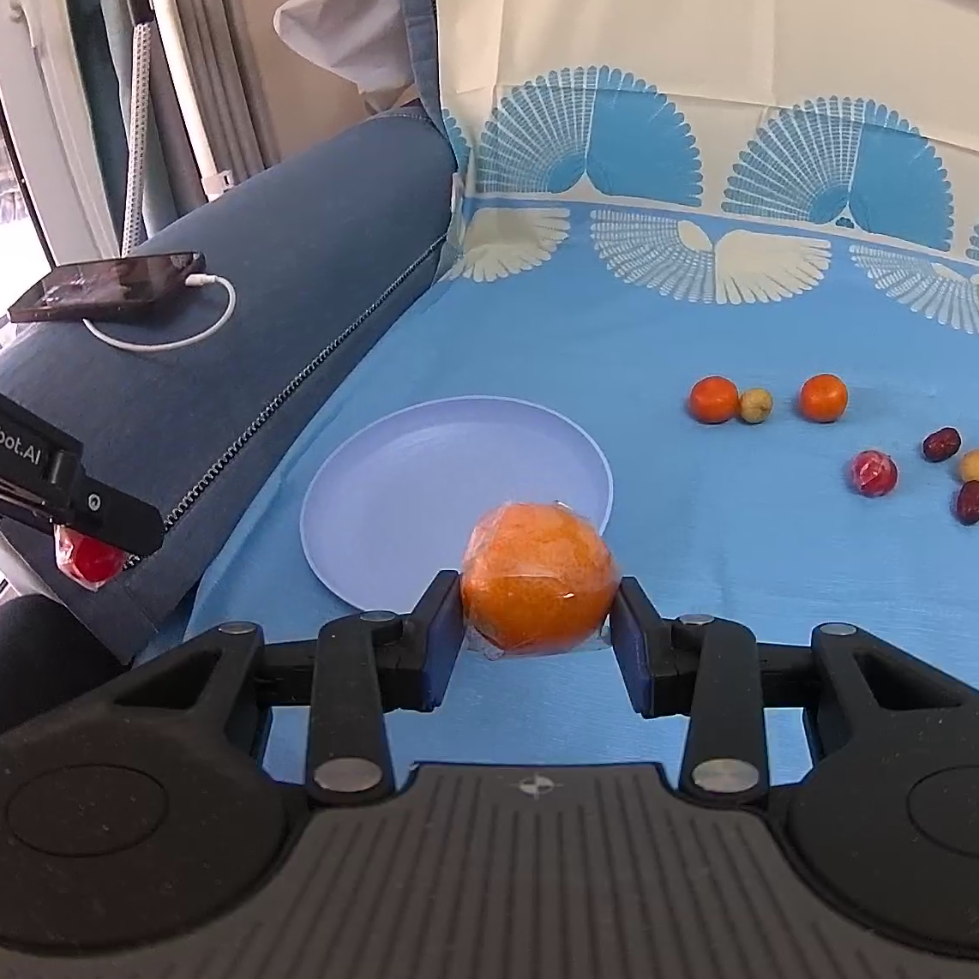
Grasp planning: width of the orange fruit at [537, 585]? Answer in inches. That'd be about 1.3 in.
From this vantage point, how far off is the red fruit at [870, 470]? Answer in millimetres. 395 mm.
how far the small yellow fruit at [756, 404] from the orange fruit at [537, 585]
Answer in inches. About 15.1 in, straight-line.
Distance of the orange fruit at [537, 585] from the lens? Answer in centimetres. Around 12.7 cm.
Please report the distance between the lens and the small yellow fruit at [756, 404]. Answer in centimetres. Maybe 46.8 cm.
